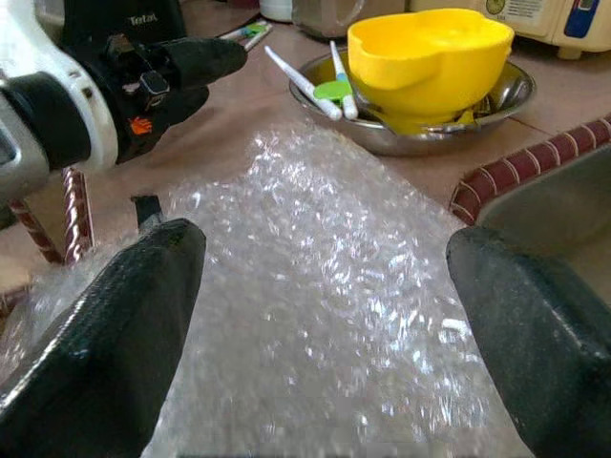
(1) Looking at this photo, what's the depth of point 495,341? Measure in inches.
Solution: 3.1 inches
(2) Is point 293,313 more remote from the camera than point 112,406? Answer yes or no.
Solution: yes
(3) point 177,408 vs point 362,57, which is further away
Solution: point 362,57
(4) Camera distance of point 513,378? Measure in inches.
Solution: 2.8 inches
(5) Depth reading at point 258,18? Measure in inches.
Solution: 22.0 inches
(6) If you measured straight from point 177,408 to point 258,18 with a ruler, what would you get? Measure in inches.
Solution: 22.6 inches
